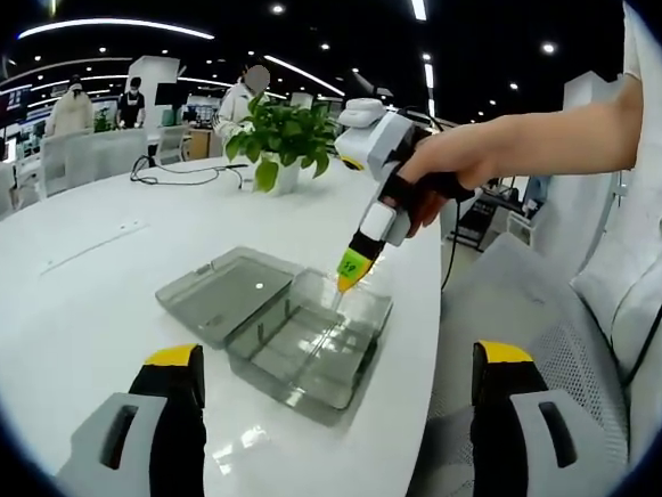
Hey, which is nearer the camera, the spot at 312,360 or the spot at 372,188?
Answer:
Depth-wise, of the spot at 312,360 and the spot at 372,188, the nearer is the spot at 312,360.
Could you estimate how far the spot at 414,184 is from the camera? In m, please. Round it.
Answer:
Along the camera's viewing axis, the spot at 414,184 is 0.20 meters out.
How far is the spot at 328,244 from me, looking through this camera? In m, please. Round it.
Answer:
The distance from the camera to the spot at 328,244 is 0.47 meters.
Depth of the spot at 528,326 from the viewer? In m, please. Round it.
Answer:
Seen from the camera, the spot at 528,326 lies at a depth of 0.19 meters.
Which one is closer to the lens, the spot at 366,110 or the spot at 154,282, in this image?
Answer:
Between the spot at 154,282 and the spot at 366,110, the nearer to the camera turns out to be the spot at 366,110.
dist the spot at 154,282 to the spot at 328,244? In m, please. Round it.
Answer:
The direct distance between the spot at 154,282 and the spot at 328,244 works out to 0.32 meters.
